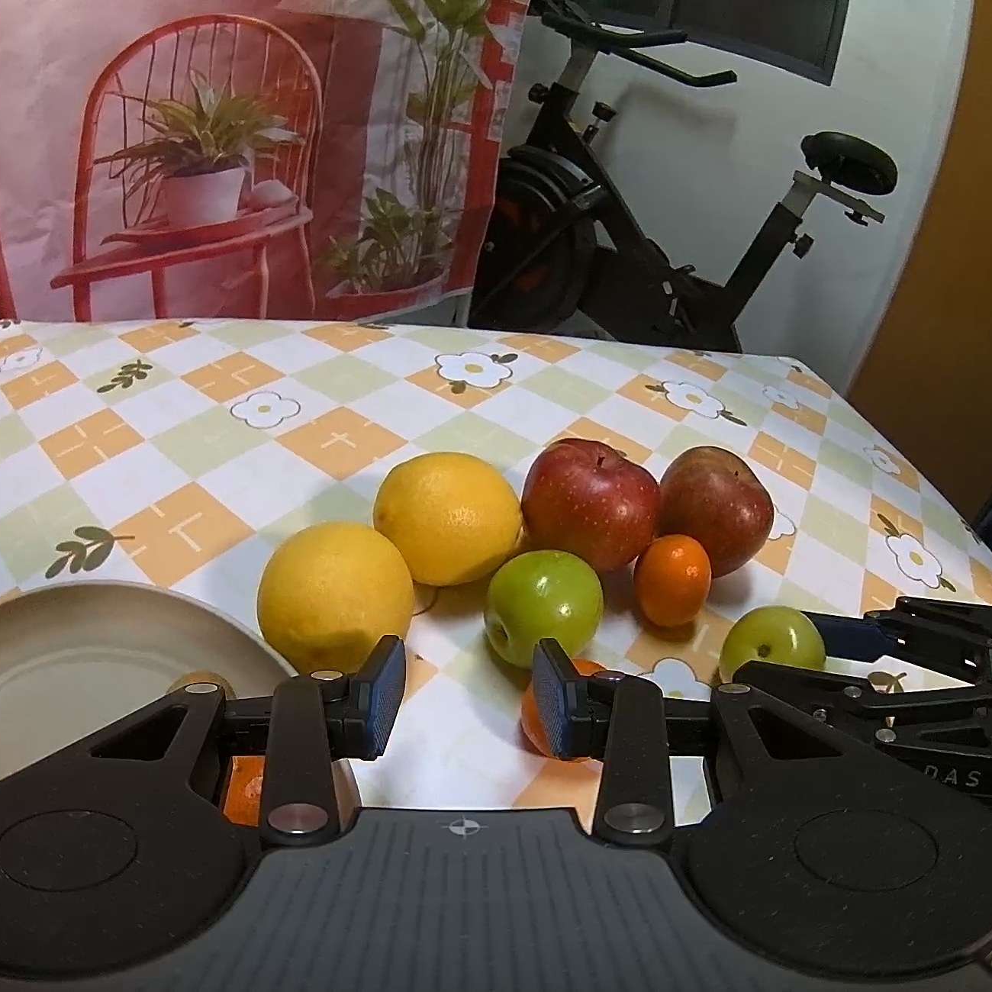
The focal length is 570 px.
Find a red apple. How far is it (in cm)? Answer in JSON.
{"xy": [589, 504], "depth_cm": 23.0}
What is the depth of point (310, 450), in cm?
31.2
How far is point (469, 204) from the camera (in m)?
1.138
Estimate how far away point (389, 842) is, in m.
0.057
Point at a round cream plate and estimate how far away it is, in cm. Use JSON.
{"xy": [42, 669], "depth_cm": 17.1}
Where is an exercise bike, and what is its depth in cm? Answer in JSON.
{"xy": [542, 266], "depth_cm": 129.0}
